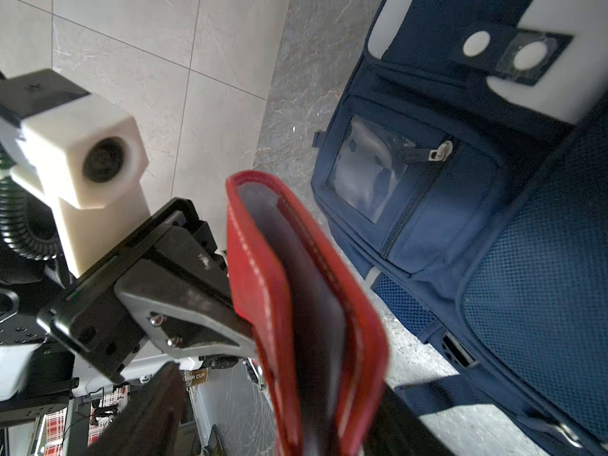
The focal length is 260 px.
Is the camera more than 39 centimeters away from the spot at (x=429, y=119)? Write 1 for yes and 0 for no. 0
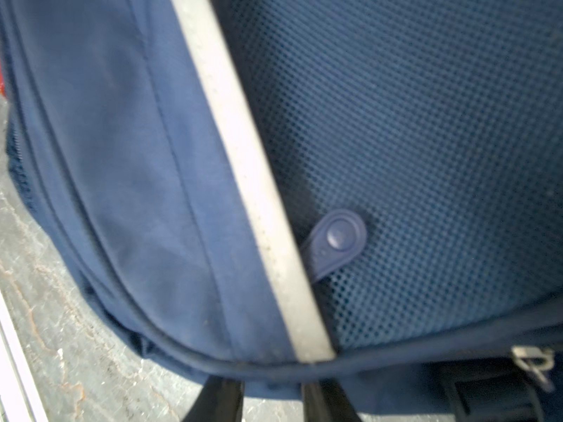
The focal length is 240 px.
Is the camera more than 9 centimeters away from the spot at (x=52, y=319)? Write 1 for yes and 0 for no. 1
